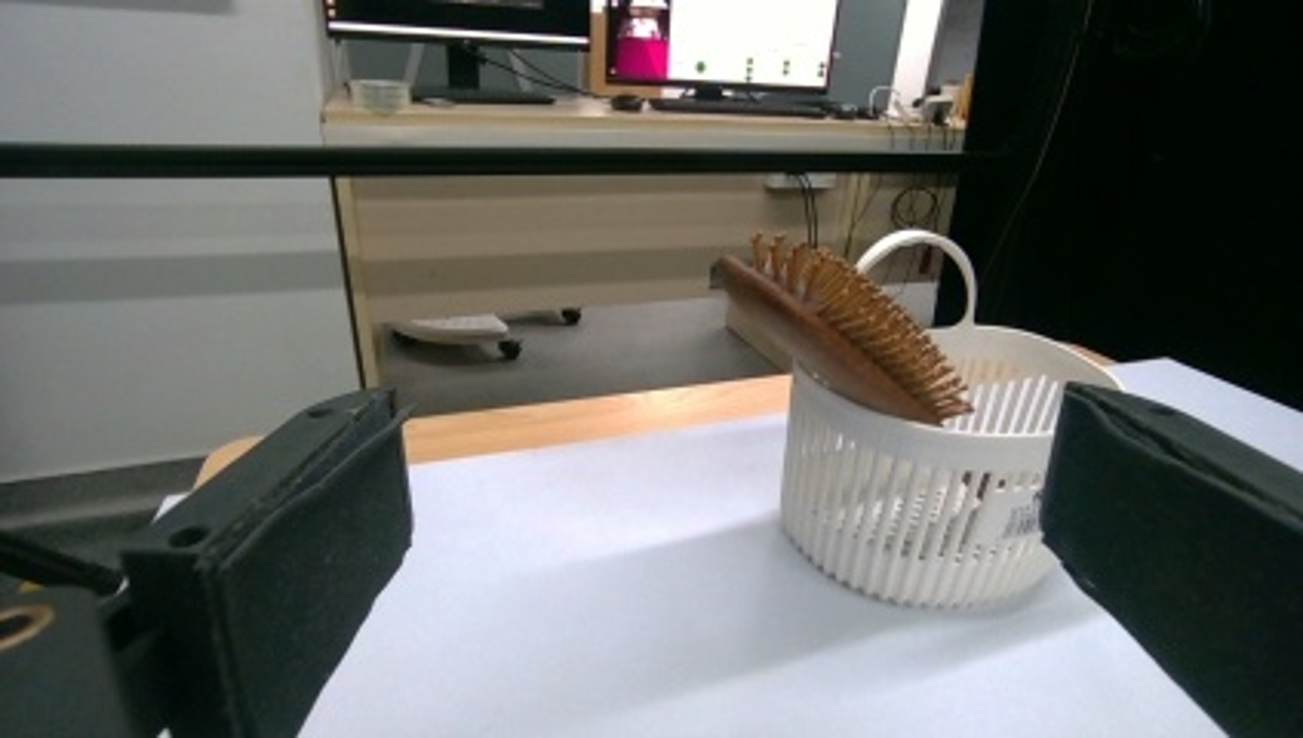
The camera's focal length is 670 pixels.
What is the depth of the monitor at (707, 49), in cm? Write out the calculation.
Physical size ≈ 60.4 cm
Endpoints: (606, 49), (831, 49)
Size in pixels = 831 - 606 = 225 px
Distance from the camera = focal length · physical size / size in pixels = 670 · 60.4 / 225 = 179.9 cm
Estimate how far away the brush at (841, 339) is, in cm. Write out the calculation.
Physical size ≈ 4.1 cm
Endpoints: (812, 371), (883, 295)
Size in pixels = √((883 - 812)² + (371 - 295)²) = 104 px
Distance from the camera = focal length · physical size / size in pixels = 670 · 4.1 / 104 = 26.4 cm
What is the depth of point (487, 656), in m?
0.28
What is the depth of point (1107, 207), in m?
1.42
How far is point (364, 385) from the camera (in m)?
1.42
